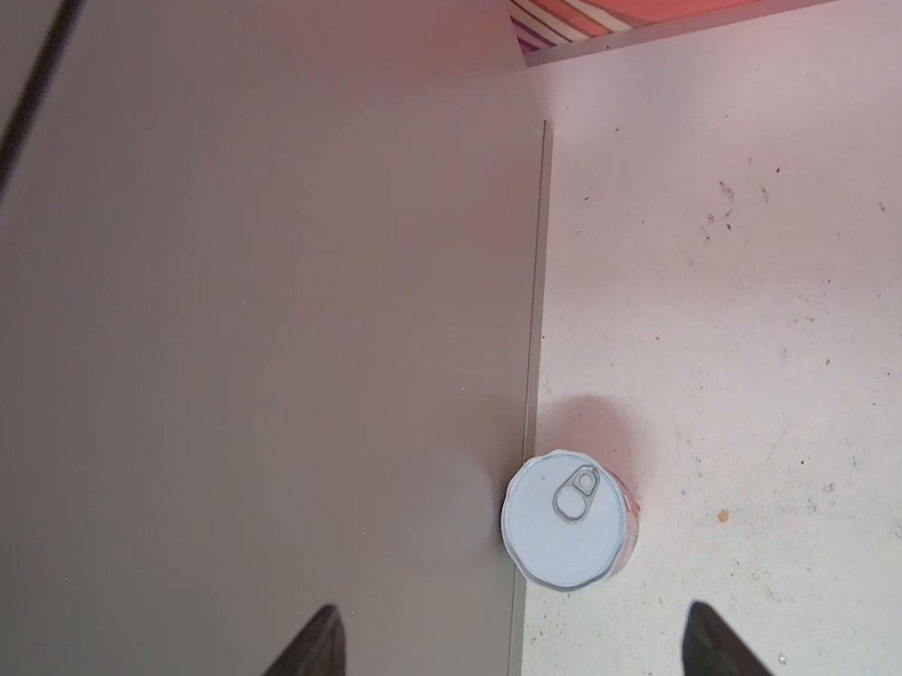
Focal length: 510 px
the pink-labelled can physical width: 76 millimeters
